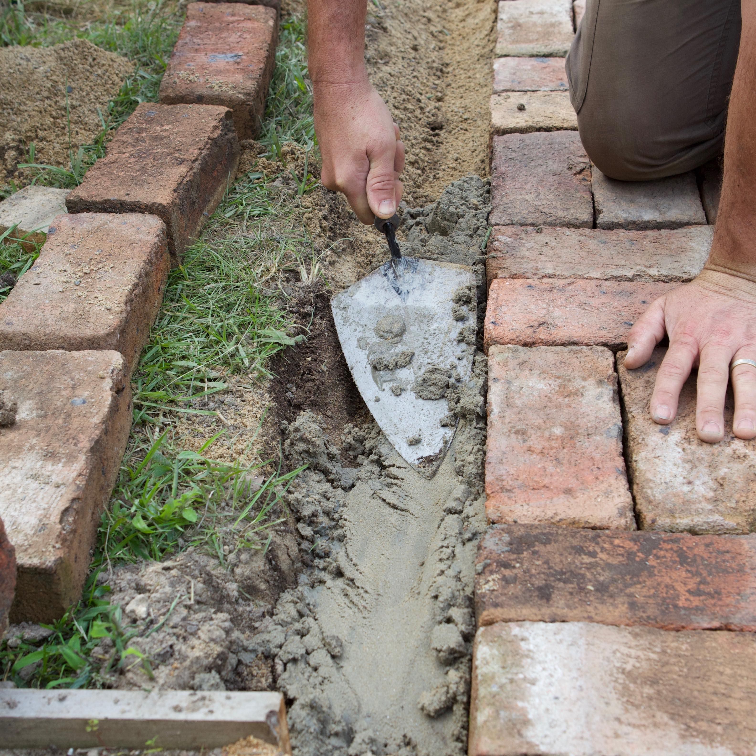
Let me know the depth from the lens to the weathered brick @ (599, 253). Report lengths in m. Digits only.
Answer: 1.10
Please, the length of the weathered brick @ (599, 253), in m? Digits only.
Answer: 0.22
